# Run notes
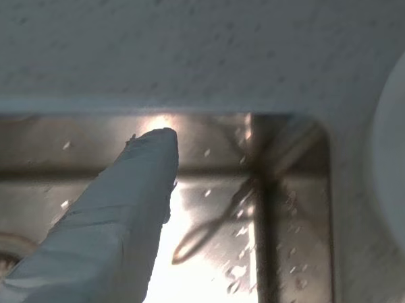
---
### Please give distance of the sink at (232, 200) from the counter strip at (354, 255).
208mm

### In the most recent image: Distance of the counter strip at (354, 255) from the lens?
199mm

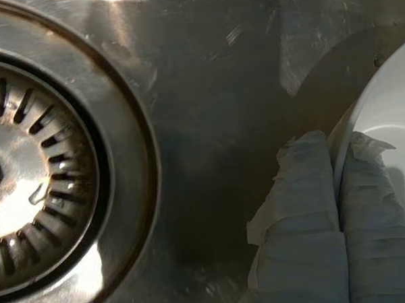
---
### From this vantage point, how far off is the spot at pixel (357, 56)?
180mm

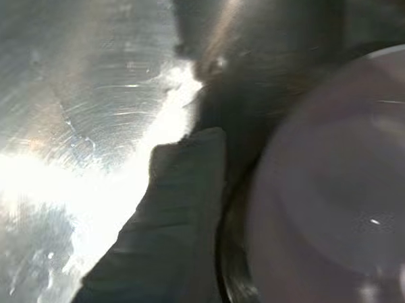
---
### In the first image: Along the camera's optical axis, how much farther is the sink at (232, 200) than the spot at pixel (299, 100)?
192mm

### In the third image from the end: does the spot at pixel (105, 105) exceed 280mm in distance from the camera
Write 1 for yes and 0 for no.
0

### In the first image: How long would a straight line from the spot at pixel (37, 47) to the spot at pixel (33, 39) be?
4mm

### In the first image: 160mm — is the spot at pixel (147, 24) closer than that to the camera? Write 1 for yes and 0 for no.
0

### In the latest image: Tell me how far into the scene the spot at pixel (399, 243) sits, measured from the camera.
157mm

